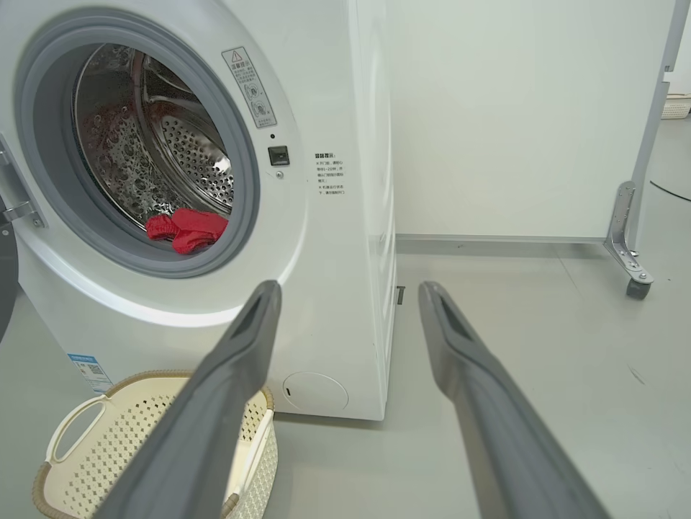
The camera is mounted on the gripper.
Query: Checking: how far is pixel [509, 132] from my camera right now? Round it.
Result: 87 cm.
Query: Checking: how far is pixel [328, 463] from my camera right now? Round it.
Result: 52 cm.
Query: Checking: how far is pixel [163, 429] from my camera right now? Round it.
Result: 6 cm.
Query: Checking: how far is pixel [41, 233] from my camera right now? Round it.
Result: 51 cm.
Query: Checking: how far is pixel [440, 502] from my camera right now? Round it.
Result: 46 cm.
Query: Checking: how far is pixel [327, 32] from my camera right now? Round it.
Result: 33 cm.
